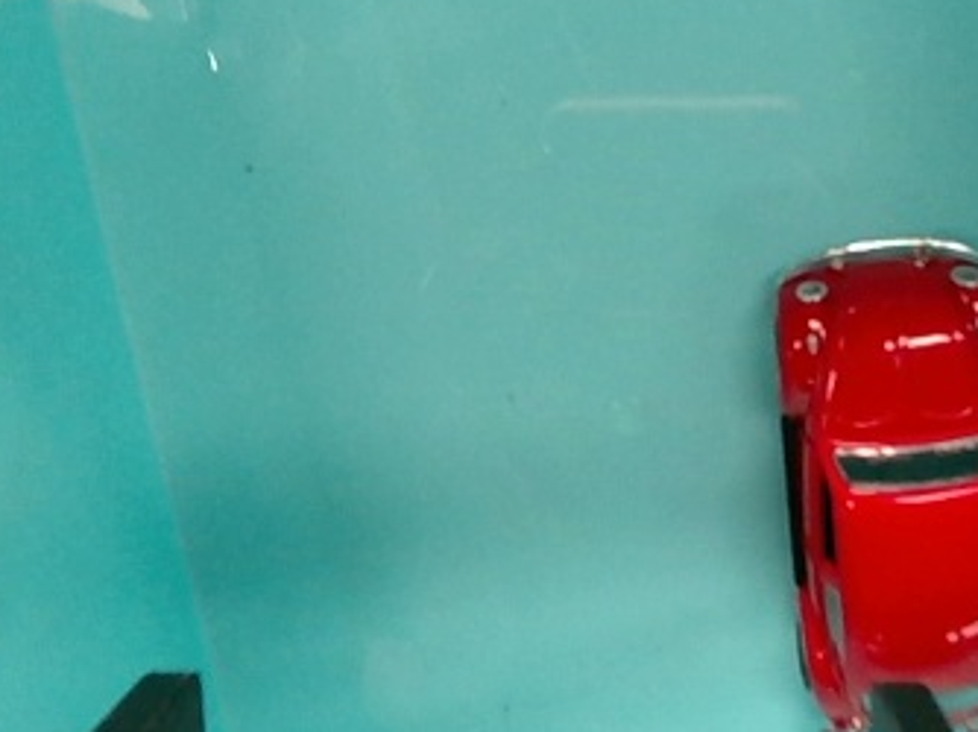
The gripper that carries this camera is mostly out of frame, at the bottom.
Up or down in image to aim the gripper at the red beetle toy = up
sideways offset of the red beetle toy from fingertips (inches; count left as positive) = -2.6
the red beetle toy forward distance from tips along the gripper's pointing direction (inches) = 2.7
